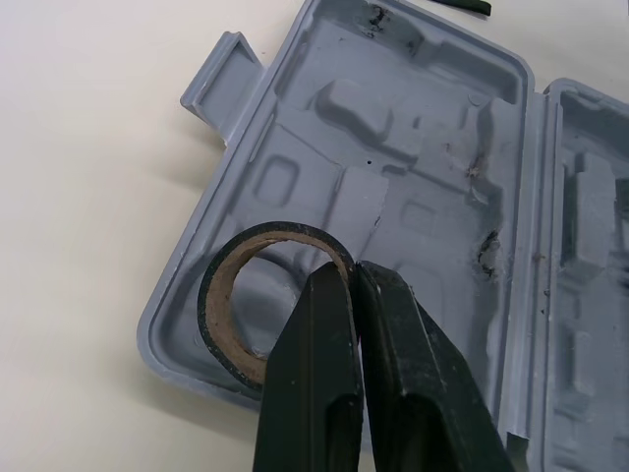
Input: I need the depth offset of the spot at pixel (104, 207) relative to the black tape roll located at (228, 290), please.
Output: 2.0 centimetres
Input: What is the distance between the camera and the spot at pixel (442, 320)?
a. 15.0 centimetres
b. 26.5 centimetres
Output: a
Input: Estimate depth: the spot at pixel (457, 358).
a. 13.4 centimetres
b. 6.6 centimetres
c. 3.2 centimetres
d. 1.6 centimetres
Output: b
Input: Can you measure the spot at pixel (442, 320) to the black tape roll located at (228, 290)?
a. 74.0 centimetres
b. 8.3 centimetres
c. 35.7 centimetres
d. 17.2 centimetres
Output: b
Input: how far is it the spot at pixel (80, 376) to the spot at pixel (54, 273)
a. 7.5 centimetres
b. 16.1 centimetres
c. 3.5 centimetres
d. 1.7 centimetres
Output: c
